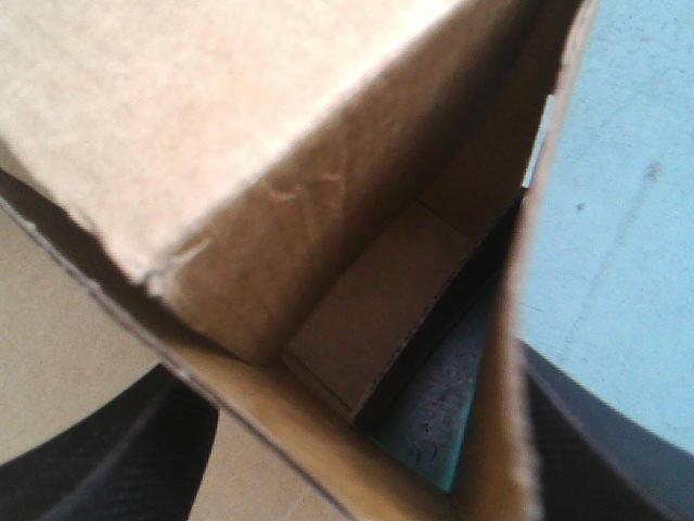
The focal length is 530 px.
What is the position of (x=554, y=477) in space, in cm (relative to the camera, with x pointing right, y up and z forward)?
(3.4, -4.0, 8.9)

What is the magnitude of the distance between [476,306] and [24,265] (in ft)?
0.737

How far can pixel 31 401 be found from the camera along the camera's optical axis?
249 mm

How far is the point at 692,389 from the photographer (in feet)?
0.706

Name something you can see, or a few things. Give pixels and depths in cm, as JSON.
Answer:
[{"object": "bare table", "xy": [618, 217], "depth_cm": 24.4}]

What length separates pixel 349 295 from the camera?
0.804 feet

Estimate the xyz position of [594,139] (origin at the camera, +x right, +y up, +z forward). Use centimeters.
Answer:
(11.9, 4.6, 25.9)

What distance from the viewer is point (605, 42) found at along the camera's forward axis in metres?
0.276

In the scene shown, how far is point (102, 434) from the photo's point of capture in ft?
0.263

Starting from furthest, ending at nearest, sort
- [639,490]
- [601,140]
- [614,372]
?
[601,140]
[614,372]
[639,490]

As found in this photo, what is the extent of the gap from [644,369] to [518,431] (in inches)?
5.79

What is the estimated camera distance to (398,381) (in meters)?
0.230

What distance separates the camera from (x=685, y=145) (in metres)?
0.251

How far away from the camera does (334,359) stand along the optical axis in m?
0.236

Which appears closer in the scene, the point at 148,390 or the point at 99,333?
the point at 148,390

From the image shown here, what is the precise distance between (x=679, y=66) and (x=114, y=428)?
0.293 meters

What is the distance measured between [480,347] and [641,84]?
154 millimetres

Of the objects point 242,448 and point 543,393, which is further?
point 242,448
